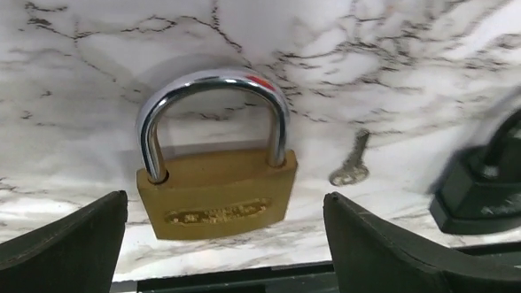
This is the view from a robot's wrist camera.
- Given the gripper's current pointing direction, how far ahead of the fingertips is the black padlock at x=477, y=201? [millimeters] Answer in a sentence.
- The forward distance from the fingertips along the tool axis to the black padlock at x=477, y=201 is 8 mm.
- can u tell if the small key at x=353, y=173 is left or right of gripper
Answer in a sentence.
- Aligning the TCP with the small key at x=353, y=173 requires a shift to the right.
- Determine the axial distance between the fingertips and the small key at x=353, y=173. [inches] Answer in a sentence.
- Projected onto the approach axis, the distance from the fingertips to the small key at x=353, y=173 comes to 1.0 in.
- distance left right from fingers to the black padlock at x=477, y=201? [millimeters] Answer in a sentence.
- The horizontal offset in the image from the tool tip to the black padlock at x=477, y=201 is 122 mm right.
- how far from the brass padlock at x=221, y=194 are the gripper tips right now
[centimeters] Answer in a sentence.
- The Euclidean distance from the gripper fingertips to the brass padlock at x=221, y=194 is 0.3 cm.
